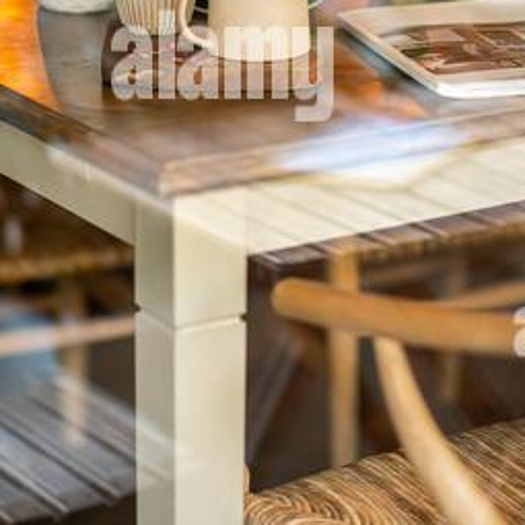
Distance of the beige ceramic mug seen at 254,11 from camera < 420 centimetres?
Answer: Yes
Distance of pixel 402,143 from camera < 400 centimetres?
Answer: Yes
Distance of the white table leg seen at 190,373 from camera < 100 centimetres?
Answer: No
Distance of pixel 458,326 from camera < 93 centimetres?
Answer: No
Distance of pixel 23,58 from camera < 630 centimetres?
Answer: Yes
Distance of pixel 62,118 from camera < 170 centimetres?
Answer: No
